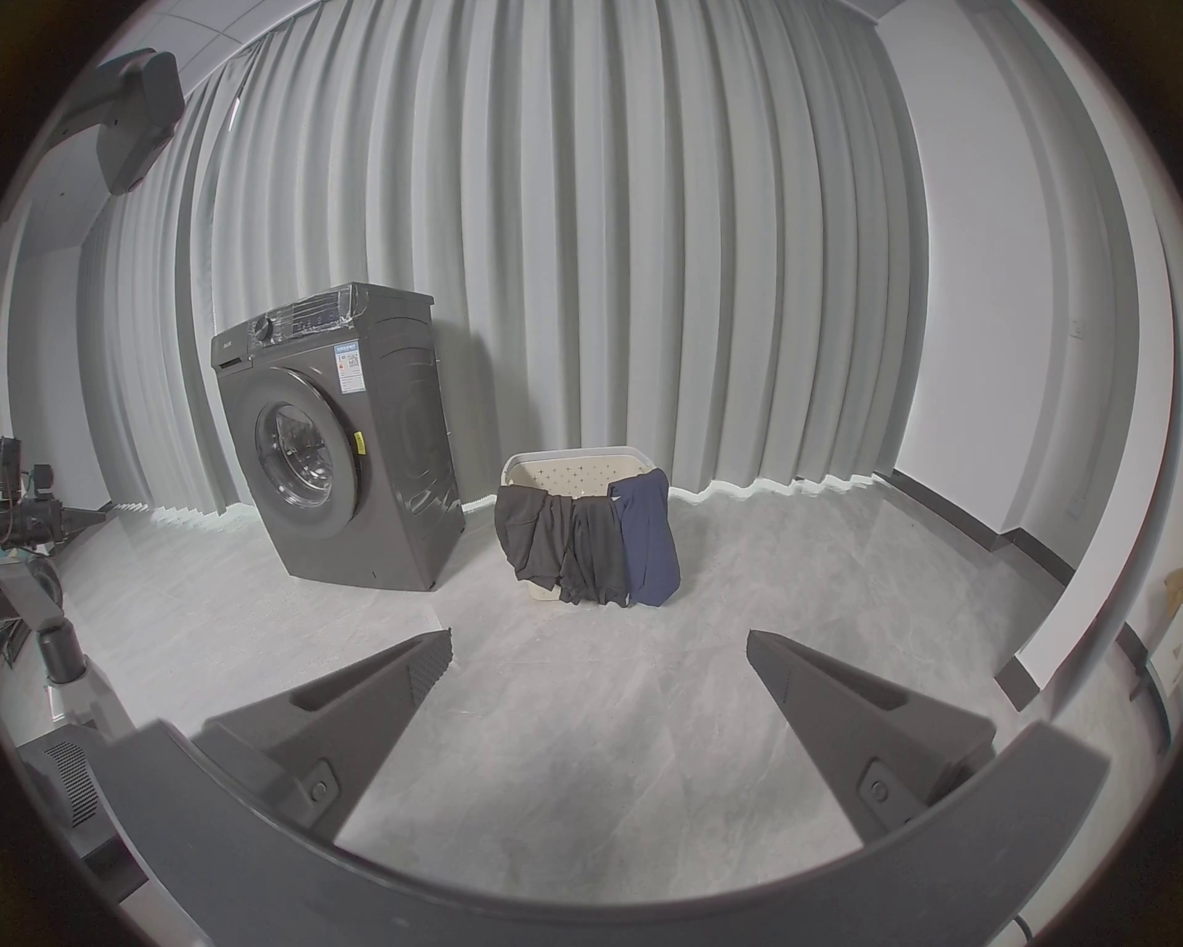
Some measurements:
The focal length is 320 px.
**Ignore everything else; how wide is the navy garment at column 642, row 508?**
11.4 centimeters

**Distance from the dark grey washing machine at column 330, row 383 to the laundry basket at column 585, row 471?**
72.3 centimeters

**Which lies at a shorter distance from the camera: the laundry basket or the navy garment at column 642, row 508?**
The navy garment

